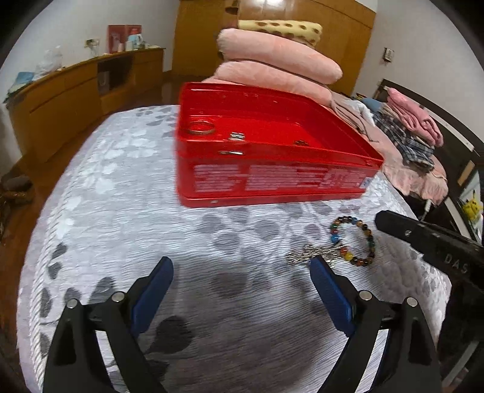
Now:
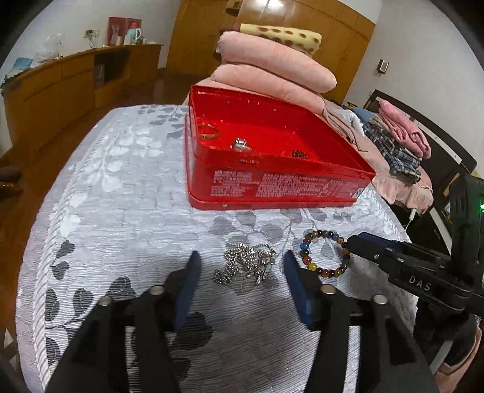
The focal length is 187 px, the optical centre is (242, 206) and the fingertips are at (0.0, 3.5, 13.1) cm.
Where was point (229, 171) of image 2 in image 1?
[213, 164]
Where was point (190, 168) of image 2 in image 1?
[177, 165]
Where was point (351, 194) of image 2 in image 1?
[359, 184]
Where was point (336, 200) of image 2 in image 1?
[342, 191]
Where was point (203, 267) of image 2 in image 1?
[187, 268]
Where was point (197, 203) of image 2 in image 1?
[185, 201]
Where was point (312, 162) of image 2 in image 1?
[309, 149]
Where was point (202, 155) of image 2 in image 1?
[182, 149]
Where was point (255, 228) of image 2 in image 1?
[247, 225]
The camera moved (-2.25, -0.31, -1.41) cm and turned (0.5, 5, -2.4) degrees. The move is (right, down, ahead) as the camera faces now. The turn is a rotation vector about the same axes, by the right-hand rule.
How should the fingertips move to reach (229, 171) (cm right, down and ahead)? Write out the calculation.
In image 1: (213, 164)
Lens distortion: small
With the camera's turn undone = (213, 164) rotated by (-0.5, -5, 2.4) degrees = (198, 163)
Disparity in x = 198 - 229 = -31 px
Pixels from centre = 198 - 242 = -44 px
Depth = (focal length · move right - pixels from centre · move ahead) / disparity = (187 · (-2.25) - (-44) · (-1.41)) / (-31) = (-420.75 - 62.04) / (-31) = -482.79 / (-31) = 15.6 cm
Right of the camera = (x - centre x) · depth / focal length = (229 - 242) · 15.6 / 187 = -1.1 cm
Down from the camera = (y - centre y) · depth / focal length = (171 - 206) · 15.6 / 187 = -2.9 cm
Offset = (right, down, depth) - fingertips = (-1.1, -2.9, 15.6) - (0.0, 3.5, 13.1) = (-1.1, -6.4, 2.5) cm
Between the fingers? no
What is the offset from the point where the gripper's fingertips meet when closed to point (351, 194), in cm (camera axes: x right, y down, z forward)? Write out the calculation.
In image 1: (359, 184)
Lens distortion: significant, but it mostly cancels in the depth
With the camera's turn undone = (359, 184) rotated by (-0.5, -5, 2.4) degrees = (338, 191)
Disparity in x = 338 - 351 = -13 px
Pixels from centre = 338 - 242 = 96 px
Depth = (focal length · move right - pixels from centre · move ahead) / disparity = (187 · (-2.25) - 96 · (-1.41)) / (-13) = (-420.75 - (-135.36)) / (-13) = -285.39 / (-13) = 22.0 cm
Right of the camera ≈ 14.8 cm
Down from the camera ≈ -1.5 cm
Offset = (right, down, depth) - fingertips = (14.8, -1.5, 22.0) - (0.0, 3.5, 13.1) = (14.8, -5.0, 8.9) cm
Between the fingers? no
